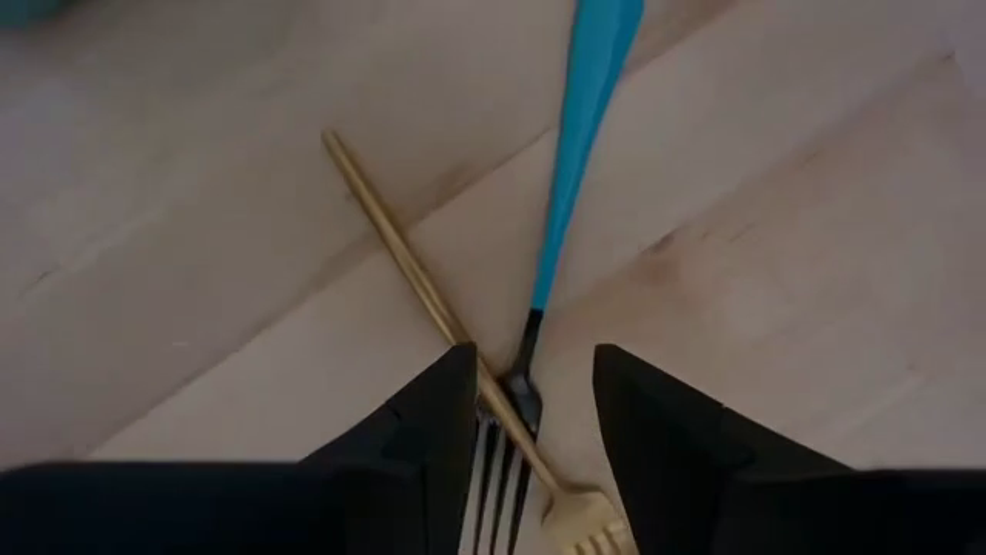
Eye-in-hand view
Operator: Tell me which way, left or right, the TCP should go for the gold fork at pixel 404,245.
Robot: Left
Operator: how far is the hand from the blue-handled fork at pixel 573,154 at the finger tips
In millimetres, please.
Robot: 70 mm
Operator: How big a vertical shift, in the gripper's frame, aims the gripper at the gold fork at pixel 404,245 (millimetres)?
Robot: 14 mm up
